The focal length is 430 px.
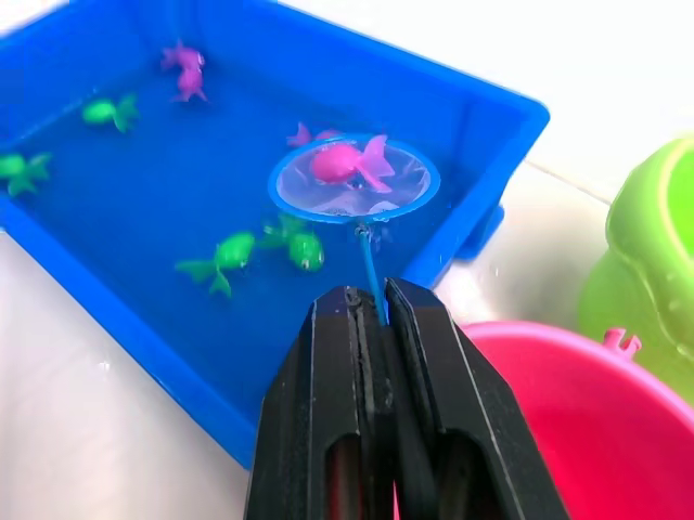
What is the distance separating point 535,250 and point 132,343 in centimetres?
20.7

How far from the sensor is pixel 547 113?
0.669 ft

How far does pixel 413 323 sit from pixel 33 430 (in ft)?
0.801

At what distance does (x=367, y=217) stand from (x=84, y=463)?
0.613ft

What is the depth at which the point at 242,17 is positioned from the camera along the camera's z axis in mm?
269

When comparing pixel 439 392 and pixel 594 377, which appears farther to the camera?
pixel 594 377

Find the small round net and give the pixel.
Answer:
[354, 178]

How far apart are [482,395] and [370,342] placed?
19mm

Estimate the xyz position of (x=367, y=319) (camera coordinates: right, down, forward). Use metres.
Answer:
(0.003, 0.011, 0.076)

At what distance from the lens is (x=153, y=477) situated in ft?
0.666

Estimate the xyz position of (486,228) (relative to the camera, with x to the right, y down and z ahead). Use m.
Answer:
(0.074, -0.015, 0.228)

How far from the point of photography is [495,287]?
0.764 ft

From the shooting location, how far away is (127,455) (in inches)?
8.22

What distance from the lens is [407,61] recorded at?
22.3 centimetres

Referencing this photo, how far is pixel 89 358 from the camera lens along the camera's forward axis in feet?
0.766

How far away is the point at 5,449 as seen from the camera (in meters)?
0.216

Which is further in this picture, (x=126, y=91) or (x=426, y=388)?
(x=126, y=91)

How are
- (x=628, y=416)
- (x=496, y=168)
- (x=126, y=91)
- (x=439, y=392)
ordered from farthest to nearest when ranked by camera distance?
(x=126, y=91) > (x=496, y=168) > (x=628, y=416) > (x=439, y=392)
